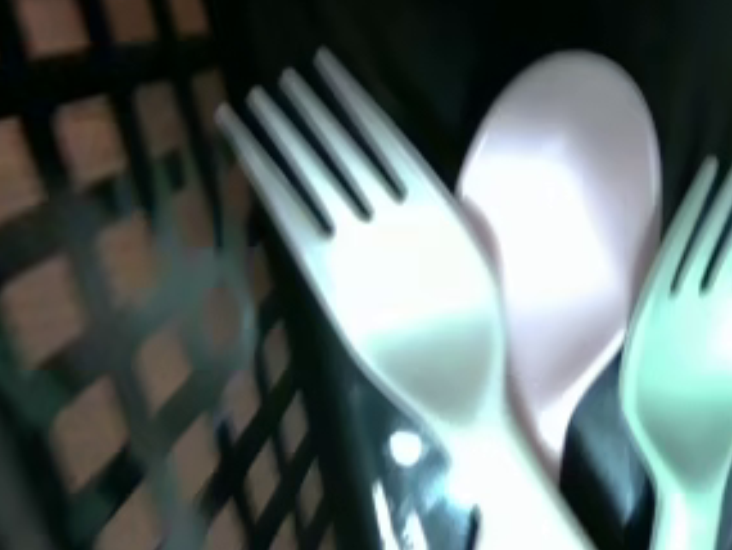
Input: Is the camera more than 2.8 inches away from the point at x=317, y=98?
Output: Yes.
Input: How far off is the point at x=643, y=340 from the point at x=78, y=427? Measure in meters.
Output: About 0.085 meters.
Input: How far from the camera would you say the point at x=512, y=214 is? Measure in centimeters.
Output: About 12.5 centimeters.
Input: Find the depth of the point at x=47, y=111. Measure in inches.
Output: About 3.1 inches.
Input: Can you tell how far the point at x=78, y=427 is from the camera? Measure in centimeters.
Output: About 7.7 centimeters.
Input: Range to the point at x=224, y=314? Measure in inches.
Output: About 4.2 inches.
